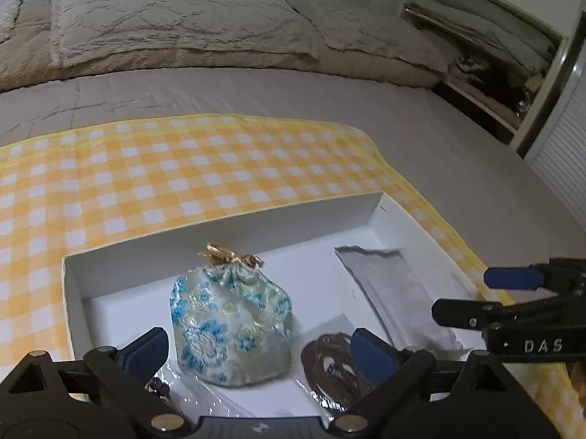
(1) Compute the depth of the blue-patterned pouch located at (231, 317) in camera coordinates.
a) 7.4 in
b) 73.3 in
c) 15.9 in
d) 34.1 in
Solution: a
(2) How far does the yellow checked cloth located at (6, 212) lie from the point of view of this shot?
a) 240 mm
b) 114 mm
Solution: a
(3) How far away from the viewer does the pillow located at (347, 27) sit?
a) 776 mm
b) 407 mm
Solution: a
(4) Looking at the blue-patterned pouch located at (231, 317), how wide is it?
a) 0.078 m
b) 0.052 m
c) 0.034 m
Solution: a
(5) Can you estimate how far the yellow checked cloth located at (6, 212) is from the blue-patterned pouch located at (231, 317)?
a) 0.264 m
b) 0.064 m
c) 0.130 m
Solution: a
